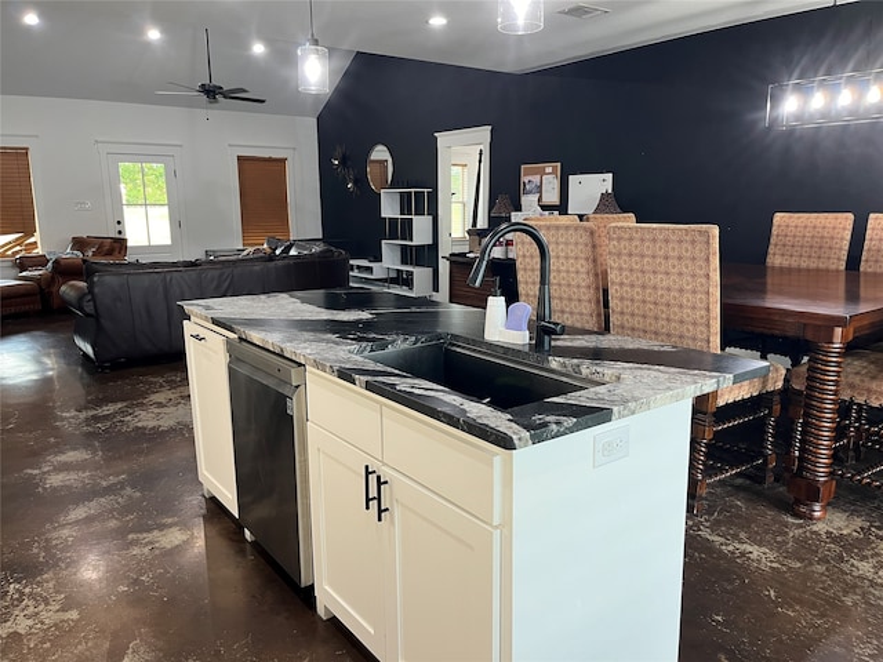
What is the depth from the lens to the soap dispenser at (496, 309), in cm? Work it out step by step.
Edge pixels: (498, 277), (493, 341)
Actual span across the view ≈ 18.0 cm
Apparent span = √((498 - 493)² + (341 - 277)²) = 64 px
Focal length ≈ 640 px
Distance from the camera = focal length × actual span / apparent span = 640 × 18.0 / 64 = 180.0 cm
